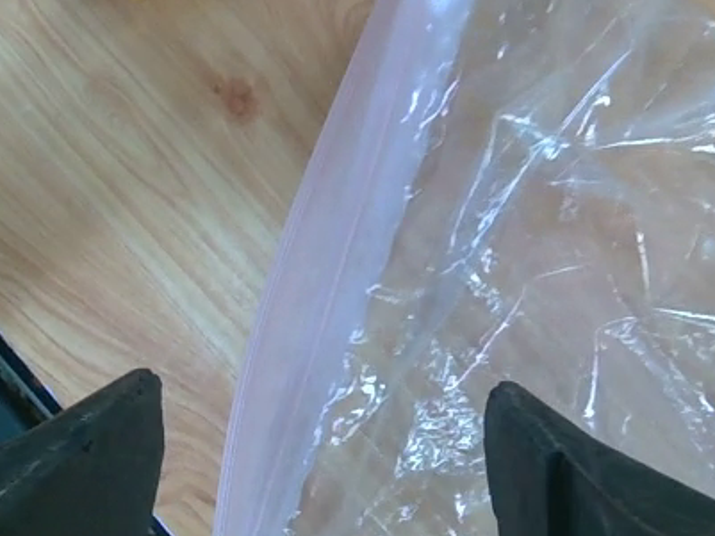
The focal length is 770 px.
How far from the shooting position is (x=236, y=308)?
0.828 feet

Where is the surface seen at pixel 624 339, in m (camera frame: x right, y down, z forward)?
(0.083, 0.022, 0.237)

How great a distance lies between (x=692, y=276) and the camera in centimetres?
23.6

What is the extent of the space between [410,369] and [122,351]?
9.7cm

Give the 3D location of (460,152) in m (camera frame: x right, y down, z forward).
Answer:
(0.033, -0.037, 0.247)

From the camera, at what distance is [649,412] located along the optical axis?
9.23 inches

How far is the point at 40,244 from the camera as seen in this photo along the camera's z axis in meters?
0.26

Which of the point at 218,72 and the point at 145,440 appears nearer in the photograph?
the point at 145,440

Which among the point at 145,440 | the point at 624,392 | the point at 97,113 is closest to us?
the point at 145,440

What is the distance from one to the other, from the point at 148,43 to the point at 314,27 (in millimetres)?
57

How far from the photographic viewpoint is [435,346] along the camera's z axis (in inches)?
9.58

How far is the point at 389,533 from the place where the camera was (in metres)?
0.24

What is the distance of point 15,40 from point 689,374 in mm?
251

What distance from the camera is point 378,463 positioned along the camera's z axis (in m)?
0.24

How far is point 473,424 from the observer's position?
241 millimetres

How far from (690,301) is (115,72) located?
0.666 ft

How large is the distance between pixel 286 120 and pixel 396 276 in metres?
0.06

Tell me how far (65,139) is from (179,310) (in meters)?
0.07

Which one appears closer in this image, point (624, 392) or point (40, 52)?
point (624, 392)

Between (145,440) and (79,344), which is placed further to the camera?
(79,344)

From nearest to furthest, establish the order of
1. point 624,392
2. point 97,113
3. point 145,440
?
point 145,440, point 624,392, point 97,113

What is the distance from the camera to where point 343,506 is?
0.24 meters

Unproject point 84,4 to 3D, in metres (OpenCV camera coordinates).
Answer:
(-0.094, -0.091, 0.266)
